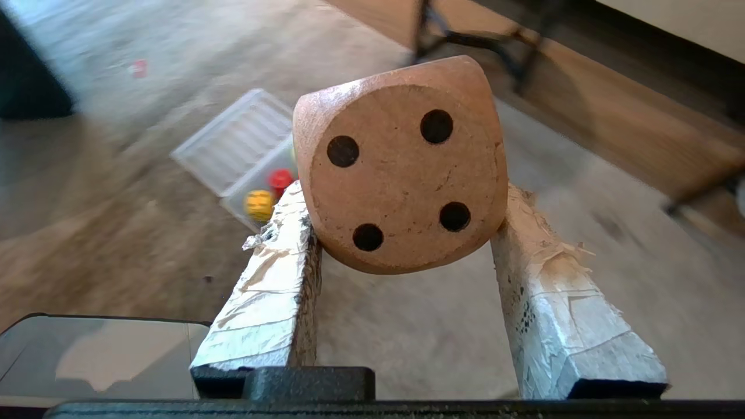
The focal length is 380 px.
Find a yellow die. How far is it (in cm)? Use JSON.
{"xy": [259, 201], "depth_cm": 77.4}
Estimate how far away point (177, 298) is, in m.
0.745
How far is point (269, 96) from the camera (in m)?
0.973
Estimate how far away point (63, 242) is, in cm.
79.7
